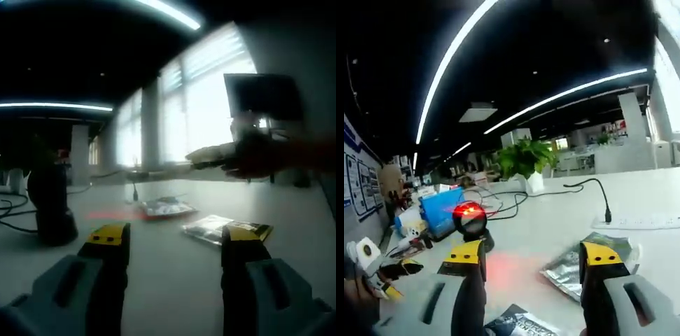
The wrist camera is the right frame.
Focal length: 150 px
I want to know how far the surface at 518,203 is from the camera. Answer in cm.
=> Looks like 71.5 cm.
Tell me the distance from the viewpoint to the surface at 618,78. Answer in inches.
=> Somewhere near 106.1 in.
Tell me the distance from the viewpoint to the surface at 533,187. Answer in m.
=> 0.817 m from the camera.
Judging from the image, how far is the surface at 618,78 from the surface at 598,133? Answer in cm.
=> 237.8 cm or so.
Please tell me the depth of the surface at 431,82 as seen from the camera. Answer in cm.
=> It's 197.6 cm away.
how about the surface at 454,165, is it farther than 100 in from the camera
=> yes
